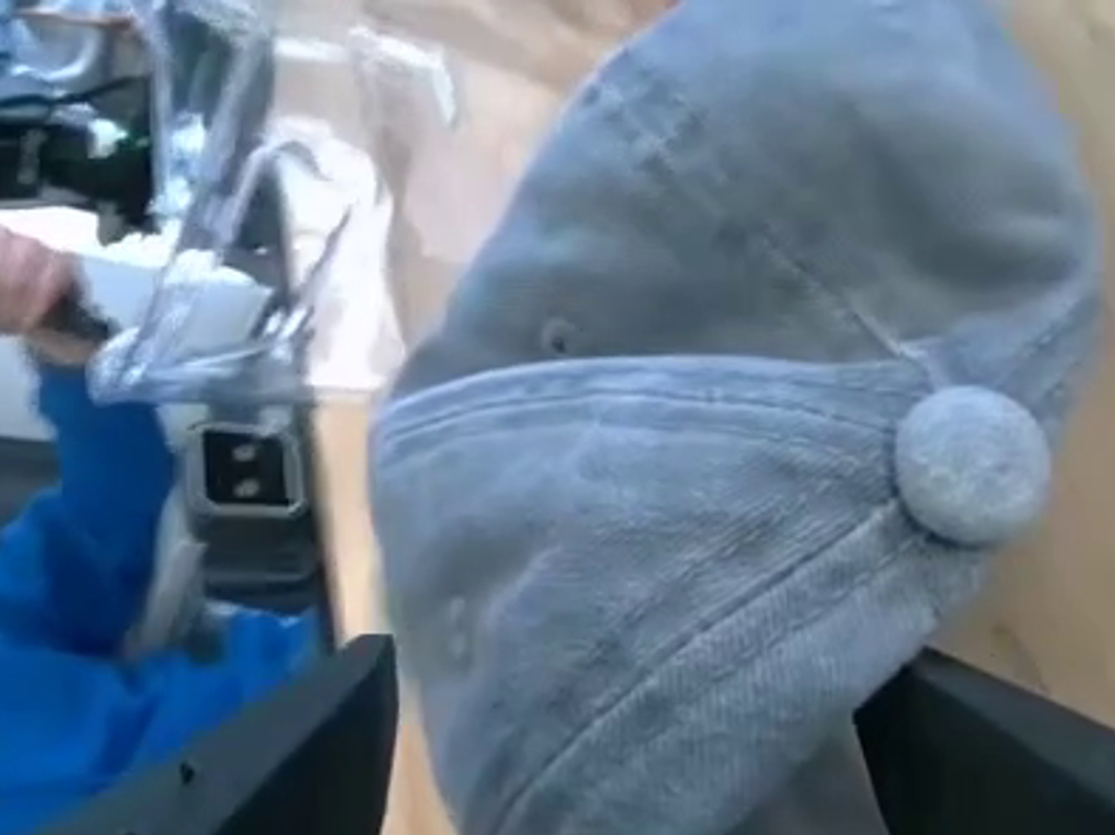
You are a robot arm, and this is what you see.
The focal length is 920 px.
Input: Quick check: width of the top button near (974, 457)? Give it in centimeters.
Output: roughly 1.7 cm
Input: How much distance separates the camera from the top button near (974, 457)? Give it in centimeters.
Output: I'd say 9.6 cm.
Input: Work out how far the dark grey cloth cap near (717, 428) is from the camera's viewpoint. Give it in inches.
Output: It's about 4.1 in away.
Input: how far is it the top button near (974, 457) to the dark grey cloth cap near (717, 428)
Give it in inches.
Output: It comes to 1.1 in.
